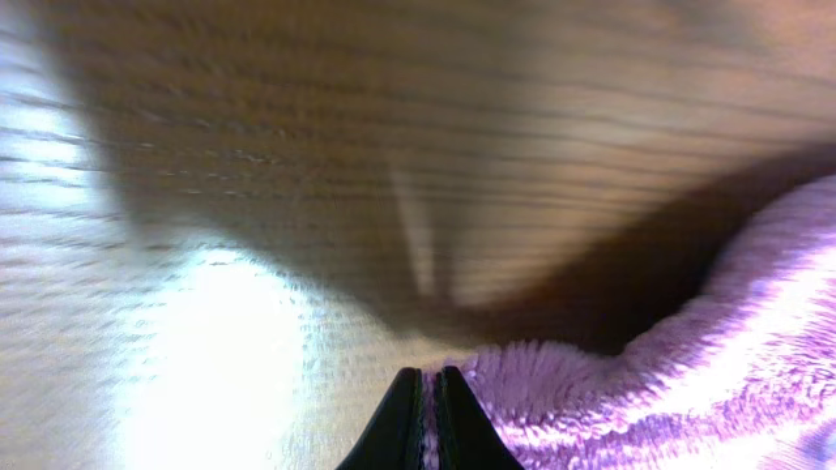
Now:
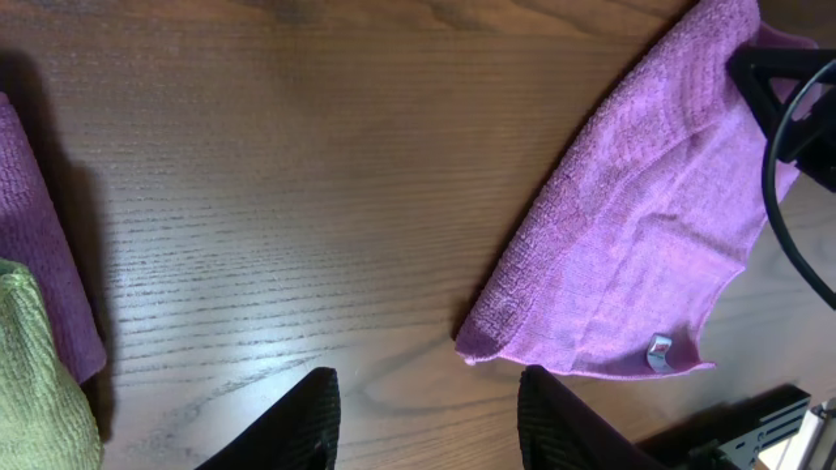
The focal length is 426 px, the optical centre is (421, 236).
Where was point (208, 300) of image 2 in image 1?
out of view
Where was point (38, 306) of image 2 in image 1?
out of view
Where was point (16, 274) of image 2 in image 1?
out of view
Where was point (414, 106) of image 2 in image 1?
[506, 211]
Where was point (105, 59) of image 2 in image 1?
out of view
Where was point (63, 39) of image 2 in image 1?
out of view
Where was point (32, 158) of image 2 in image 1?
out of view
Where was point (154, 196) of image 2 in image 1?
out of view
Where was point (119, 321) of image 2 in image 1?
out of view
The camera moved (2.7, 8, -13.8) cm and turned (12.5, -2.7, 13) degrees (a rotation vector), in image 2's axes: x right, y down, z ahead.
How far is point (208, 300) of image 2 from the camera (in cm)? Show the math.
Match in image 1: out of view, so can't triangulate
Depth by eye: about 21.9 cm
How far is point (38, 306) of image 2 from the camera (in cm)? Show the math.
Match in image 1: out of view, so can't triangulate
Depth by eye: about 14.6 cm
